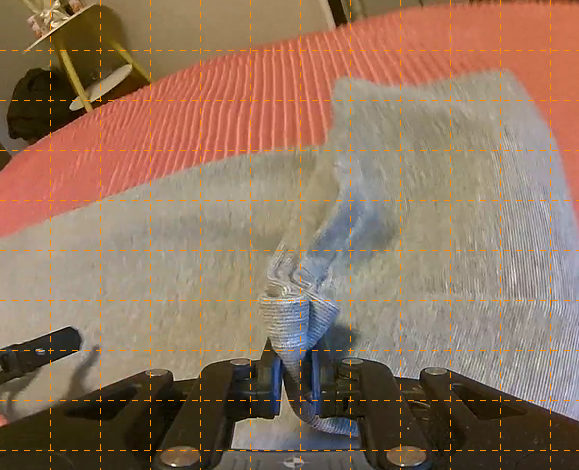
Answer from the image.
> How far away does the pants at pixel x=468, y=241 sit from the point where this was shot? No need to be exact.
~7in
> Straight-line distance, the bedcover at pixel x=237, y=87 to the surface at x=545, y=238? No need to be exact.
~16in
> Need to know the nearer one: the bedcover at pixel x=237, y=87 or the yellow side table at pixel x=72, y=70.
the bedcover
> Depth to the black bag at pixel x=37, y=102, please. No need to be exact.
~62in
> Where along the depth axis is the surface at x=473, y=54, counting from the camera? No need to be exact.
~14in
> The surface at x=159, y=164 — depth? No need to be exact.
~16in
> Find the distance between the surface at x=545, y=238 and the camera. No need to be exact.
~7in
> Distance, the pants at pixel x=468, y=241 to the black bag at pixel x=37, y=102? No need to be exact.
~82in
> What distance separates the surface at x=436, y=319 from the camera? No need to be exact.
~7in
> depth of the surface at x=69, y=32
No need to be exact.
~65in
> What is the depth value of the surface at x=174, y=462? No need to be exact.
~2in
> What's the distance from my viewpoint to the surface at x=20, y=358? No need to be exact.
~8in
